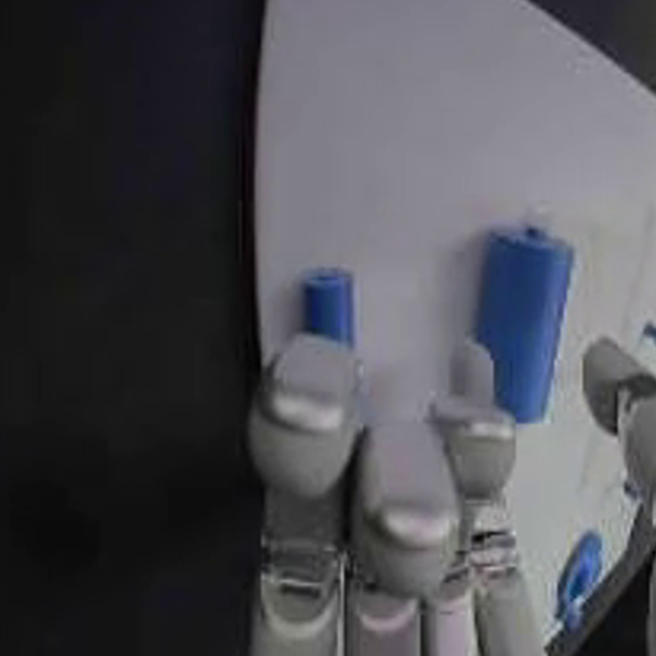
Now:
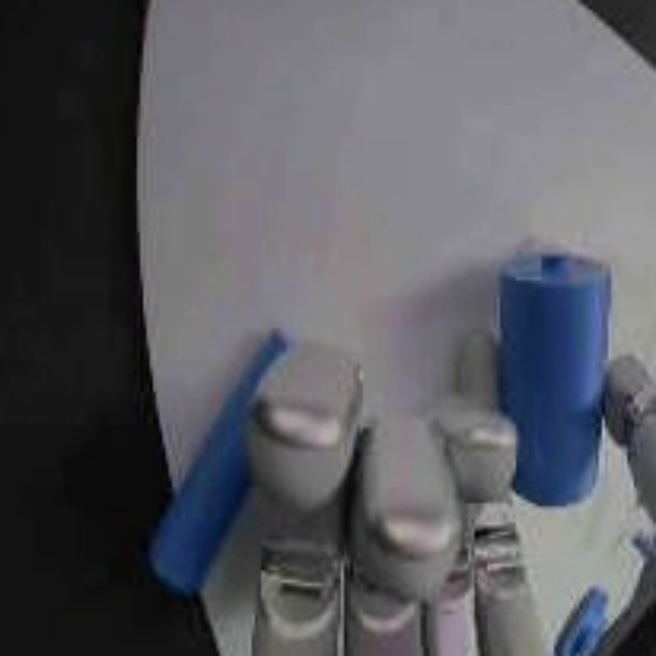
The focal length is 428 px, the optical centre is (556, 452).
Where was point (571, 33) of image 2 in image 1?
[554, 48]
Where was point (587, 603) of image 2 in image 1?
[584, 545]
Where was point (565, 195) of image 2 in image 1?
[553, 178]
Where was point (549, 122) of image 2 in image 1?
[539, 121]
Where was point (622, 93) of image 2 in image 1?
[596, 92]
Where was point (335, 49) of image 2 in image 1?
[384, 74]
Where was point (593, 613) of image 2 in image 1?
[590, 554]
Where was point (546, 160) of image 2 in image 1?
[537, 151]
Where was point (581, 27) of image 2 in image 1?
[561, 42]
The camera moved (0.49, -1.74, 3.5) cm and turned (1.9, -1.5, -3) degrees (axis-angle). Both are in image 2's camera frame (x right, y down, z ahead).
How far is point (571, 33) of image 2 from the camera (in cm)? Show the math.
In image 1: (554, 48)
Lens distortion: too large to triangulate
Estimated depth ≈ 11.4 cm
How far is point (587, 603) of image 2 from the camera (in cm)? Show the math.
In image 1: (584, 545)
Lens distortion: too large to triangulate
Estimated depth ≈ 32.7 cm
